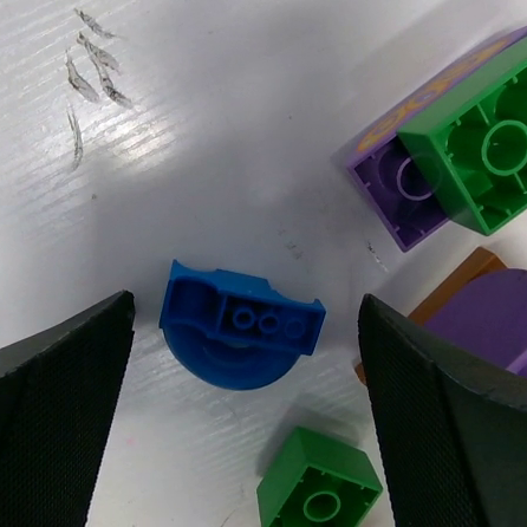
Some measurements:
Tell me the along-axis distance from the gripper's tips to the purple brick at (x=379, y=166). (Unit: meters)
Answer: I'd say 0.018 meters.
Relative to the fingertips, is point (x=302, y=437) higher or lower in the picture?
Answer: In the picture, point (x=302, y=437) appears lower than the fingertips.
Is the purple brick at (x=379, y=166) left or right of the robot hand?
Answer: That's right.
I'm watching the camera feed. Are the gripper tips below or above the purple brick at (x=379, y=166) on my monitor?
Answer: The gripper tips appear below the purple brick at (x=379, y=166) in the picture.
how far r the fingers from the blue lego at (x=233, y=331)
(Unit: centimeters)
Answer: Approximately 1.3 centimeters.
